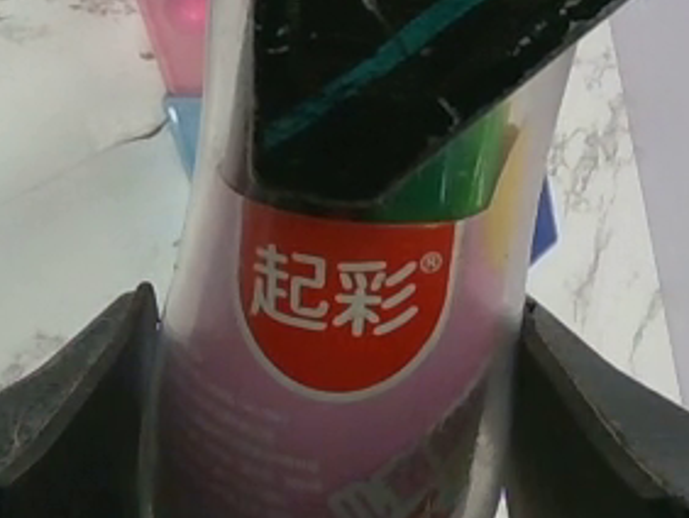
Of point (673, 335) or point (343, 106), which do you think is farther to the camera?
point (673, 335)

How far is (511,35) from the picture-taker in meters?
0.08

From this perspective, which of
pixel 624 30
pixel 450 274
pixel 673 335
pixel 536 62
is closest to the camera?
pixel 536 62

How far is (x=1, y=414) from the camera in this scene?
9.7 cm

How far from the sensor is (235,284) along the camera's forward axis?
104mm

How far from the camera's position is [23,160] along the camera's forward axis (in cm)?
36.9

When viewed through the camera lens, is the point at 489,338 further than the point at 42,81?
No

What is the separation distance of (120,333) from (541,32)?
70mm

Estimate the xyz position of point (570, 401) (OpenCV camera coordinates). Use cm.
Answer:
(2.3, 1.4, 9.9)

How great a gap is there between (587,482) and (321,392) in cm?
3.0

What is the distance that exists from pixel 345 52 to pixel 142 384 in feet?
0.22

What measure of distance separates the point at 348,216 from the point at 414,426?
2.7 centimetres

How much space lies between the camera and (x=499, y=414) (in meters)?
0.12

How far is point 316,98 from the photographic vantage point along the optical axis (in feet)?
0.28

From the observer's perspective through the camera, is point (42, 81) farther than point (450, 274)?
Yes

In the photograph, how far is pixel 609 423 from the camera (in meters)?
0.09

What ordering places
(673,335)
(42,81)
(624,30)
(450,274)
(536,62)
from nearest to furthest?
(536,62)
(450,274)
(42,81)
(624,30)
(673,335)

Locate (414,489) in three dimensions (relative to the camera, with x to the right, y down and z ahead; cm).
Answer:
(0.8, 2.7, 11.4)

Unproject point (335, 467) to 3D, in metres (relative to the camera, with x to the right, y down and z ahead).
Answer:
(-0.001, 0.023, 0.110)

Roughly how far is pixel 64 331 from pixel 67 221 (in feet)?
0.15

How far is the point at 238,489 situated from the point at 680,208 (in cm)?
67.2

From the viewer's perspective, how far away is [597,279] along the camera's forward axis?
70.0cm

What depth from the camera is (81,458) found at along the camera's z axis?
0.10m
